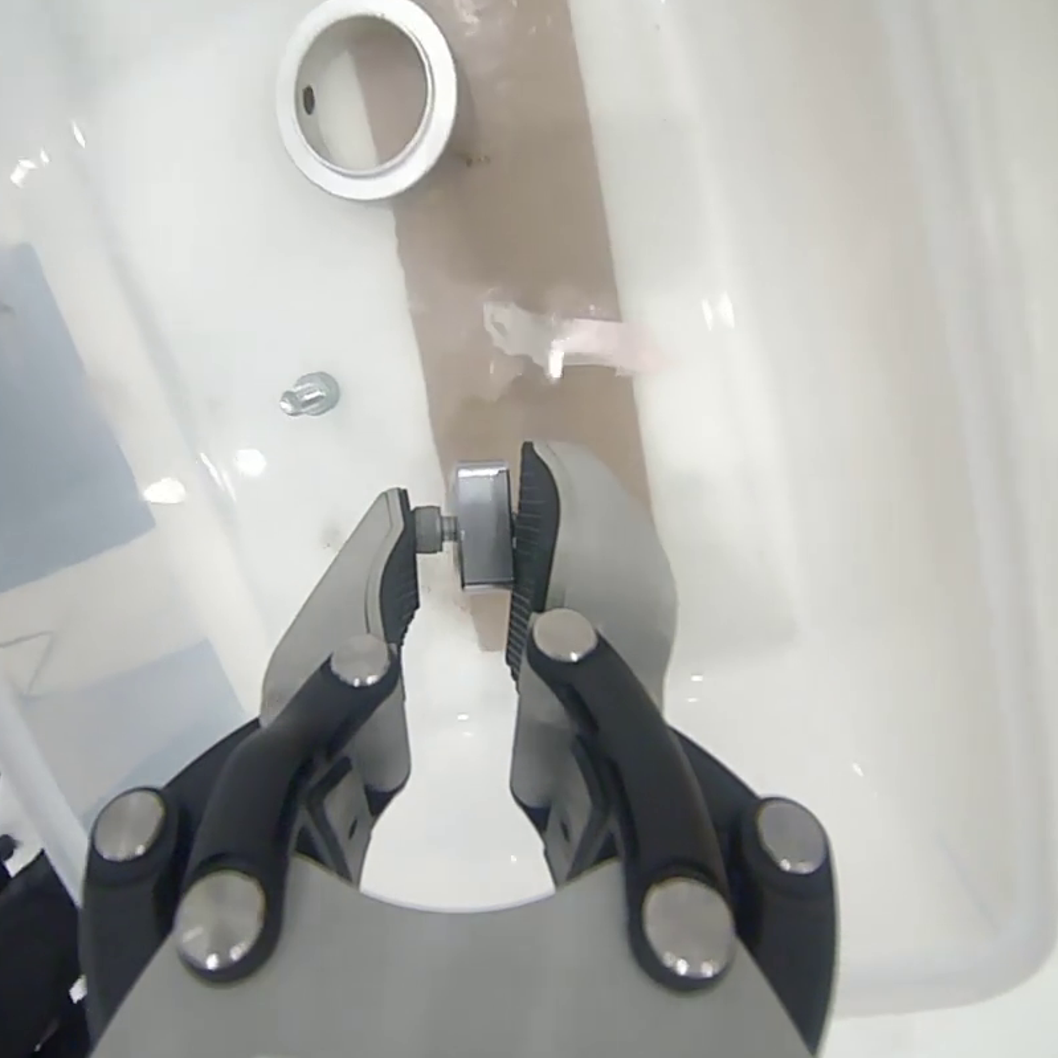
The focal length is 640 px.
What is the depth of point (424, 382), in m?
0.192
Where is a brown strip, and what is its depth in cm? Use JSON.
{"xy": [506, 223], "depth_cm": 17.6}
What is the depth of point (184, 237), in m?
0.193
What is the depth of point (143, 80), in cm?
18.2
